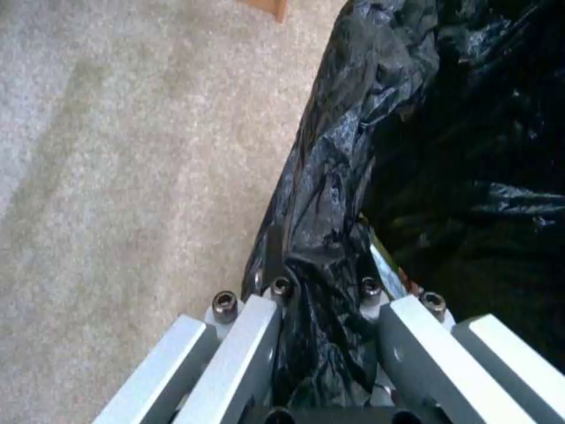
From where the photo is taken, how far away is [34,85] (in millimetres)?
426

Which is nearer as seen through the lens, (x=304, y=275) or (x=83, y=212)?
(x=304, y=275)

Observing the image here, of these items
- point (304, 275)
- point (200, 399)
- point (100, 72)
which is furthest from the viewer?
point (100, 72)

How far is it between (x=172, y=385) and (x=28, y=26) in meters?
0.593

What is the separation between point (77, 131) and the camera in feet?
1.384

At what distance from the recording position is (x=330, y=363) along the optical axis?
0.091 m

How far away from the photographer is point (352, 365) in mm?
89

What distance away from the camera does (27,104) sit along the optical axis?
16.33 inches

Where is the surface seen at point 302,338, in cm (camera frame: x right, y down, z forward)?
(0.6, 3.0, 9.4)

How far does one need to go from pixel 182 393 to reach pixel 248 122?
46.0 cm

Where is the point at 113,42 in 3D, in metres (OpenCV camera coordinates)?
(-0.290, -0.221, 0.487)

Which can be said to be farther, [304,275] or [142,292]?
[142,292]

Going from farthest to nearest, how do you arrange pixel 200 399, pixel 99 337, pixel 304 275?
pixel 99 337 > pixel 304 275 > pixel 200 399

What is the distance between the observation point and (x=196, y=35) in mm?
541

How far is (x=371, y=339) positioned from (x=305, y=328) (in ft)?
0.070

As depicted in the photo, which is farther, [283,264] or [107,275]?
[107,275]

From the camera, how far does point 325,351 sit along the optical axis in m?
0.092

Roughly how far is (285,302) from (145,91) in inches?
18.64

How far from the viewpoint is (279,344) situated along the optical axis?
3.78 inches

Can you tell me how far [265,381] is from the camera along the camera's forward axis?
86 mm

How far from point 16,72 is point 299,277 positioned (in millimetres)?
546

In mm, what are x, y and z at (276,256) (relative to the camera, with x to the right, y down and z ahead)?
(-3, 12, 109)

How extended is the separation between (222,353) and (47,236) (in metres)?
0.411
